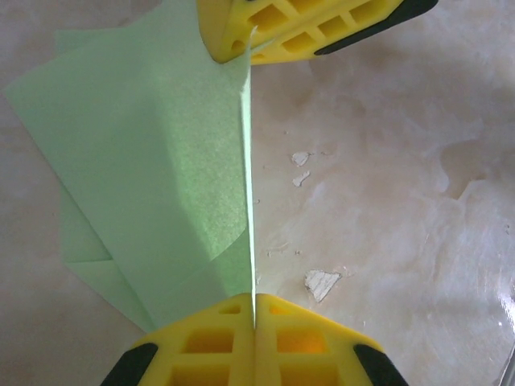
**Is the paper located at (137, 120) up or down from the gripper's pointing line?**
up

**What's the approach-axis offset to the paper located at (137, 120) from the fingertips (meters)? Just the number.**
0.057

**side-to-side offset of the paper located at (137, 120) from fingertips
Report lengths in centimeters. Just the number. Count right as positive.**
-4.7

